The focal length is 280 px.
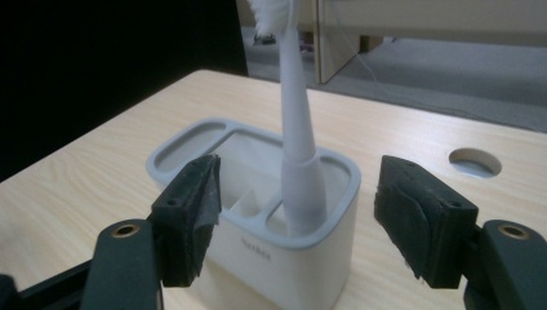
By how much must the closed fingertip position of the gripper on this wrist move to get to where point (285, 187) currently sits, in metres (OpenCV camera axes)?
(-0.002, 0.011, 0.033)

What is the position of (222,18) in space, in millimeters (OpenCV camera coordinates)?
(-225, -608, 1250)

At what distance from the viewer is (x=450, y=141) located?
34.2 cm

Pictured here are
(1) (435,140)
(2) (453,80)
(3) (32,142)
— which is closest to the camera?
(1) (435,140)

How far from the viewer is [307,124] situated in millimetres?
123

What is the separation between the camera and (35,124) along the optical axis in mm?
776

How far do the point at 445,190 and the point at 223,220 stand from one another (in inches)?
4.61

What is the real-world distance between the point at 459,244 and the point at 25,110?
3.259 feet

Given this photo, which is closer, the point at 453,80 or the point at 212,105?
the point at 212,105

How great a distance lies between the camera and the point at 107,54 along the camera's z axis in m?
0.889

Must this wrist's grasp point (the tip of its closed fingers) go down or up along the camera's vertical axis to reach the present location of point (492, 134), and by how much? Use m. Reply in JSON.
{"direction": "up", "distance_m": 0.031}

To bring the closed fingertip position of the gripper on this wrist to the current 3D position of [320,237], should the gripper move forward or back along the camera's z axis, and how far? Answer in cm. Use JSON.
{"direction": "forward", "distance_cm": 2.8}

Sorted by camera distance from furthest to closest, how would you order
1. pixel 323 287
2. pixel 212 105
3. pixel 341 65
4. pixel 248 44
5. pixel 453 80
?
pixel 248 44 → pixel 341 65 → pixel 453 80 → pixel 212 105 → pixel 323 287

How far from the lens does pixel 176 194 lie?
2.87 inches

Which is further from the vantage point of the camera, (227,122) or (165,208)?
(227,122)

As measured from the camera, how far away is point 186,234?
69 millimetres

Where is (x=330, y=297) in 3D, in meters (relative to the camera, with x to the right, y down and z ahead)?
(0.042, 0.103, 0.202)

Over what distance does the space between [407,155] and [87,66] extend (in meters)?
0.928

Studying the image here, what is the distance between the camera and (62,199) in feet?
1.198

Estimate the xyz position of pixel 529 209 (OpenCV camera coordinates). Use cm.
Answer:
(23.9, 5.1, 25.9)

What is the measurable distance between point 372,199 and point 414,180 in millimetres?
226

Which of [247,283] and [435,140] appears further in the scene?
[435,140]

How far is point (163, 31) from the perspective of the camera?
1034 mm

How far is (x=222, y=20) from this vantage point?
1253 millimetres

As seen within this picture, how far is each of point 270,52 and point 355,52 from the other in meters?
0.721

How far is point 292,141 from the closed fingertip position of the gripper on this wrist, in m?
0.018

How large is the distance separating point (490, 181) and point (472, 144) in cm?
6.2
